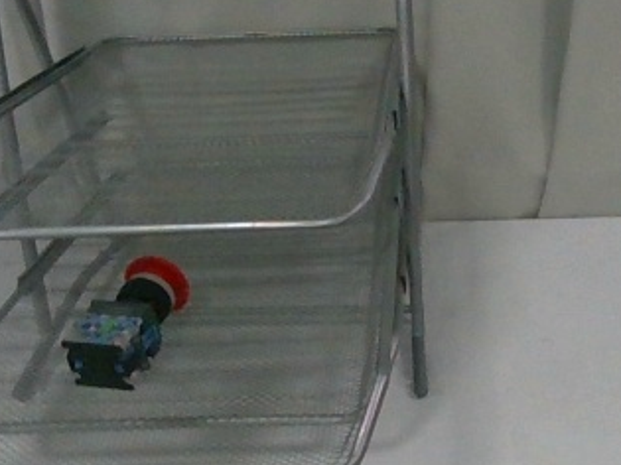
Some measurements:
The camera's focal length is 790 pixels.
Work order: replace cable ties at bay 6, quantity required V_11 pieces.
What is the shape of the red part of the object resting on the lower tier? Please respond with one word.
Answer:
Round
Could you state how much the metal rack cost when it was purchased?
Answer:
The purchase price of the rack cannot be determined from the photograph.
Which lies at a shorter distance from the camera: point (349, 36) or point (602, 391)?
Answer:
point (602, 391)
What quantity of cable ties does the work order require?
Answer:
The work order requires V_11 pieces.
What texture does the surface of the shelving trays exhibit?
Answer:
The trays have a fine metal mesh surface.
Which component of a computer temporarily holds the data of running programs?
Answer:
Random-access memory (RAM)
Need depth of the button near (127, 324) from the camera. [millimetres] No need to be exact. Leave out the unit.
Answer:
410
